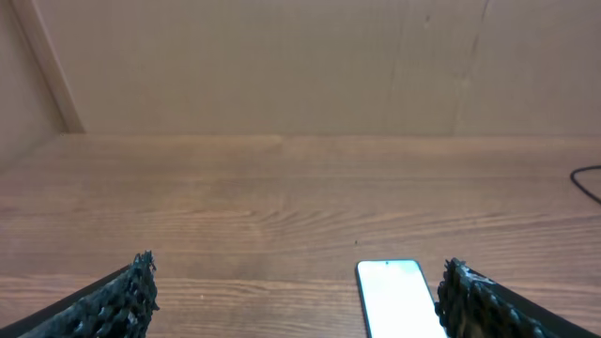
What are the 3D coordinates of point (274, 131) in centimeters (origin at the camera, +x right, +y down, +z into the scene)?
(-5.9, -8.2, 66.9)

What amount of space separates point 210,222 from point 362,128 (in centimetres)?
38.0

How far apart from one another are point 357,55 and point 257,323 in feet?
1.597

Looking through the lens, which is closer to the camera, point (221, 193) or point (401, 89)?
point (221, 193)

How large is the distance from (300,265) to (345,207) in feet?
0.413

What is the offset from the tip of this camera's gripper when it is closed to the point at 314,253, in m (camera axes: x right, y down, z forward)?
(0.017, 0.073, 0.295)

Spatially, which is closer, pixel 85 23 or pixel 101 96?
pixel 85 23

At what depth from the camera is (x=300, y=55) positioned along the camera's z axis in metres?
0.584

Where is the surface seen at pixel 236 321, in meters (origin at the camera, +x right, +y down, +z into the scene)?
(-0.067, 0.157, 0.314)

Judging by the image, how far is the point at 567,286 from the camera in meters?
0.344

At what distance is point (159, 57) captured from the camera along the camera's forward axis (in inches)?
23.22

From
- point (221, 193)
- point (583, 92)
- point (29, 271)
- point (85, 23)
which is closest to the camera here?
point (29, 271)

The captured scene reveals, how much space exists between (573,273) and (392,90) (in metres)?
0.407

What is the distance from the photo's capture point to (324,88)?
0.616 meters

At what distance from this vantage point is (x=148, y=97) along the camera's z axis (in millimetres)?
633

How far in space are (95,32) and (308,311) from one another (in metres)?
0.617

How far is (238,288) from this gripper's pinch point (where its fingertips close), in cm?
28.0

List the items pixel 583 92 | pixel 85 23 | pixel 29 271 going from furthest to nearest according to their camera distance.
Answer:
pixel 583 92, pixel 85 23, pixel 29 271

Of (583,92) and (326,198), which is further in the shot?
(583,92)

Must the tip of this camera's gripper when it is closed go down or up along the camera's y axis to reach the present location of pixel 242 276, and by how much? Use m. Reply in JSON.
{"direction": "down", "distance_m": 0.093}

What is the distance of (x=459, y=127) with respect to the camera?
25.74 inches

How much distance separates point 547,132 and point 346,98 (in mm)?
448

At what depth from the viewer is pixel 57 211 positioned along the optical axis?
1.503ft

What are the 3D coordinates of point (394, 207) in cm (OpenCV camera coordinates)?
(14.1, 5.8, 46.1)

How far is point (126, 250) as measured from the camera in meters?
0.395

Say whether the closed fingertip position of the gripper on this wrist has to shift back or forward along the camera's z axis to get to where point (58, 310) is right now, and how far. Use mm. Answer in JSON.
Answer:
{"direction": "back", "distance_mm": 33}

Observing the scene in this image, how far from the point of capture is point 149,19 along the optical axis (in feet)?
1.814
